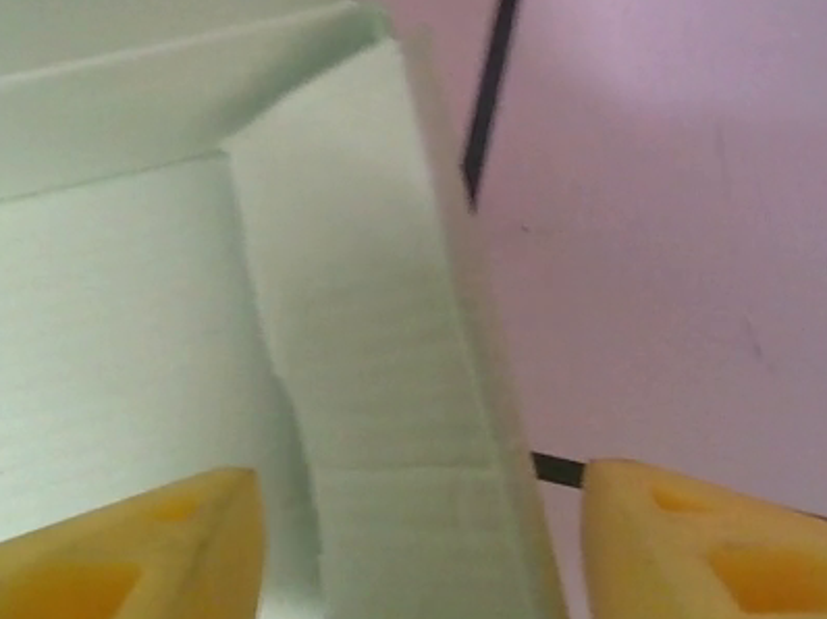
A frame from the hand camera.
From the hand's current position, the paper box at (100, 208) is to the left.
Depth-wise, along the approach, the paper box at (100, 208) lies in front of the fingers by 50 millimetres.
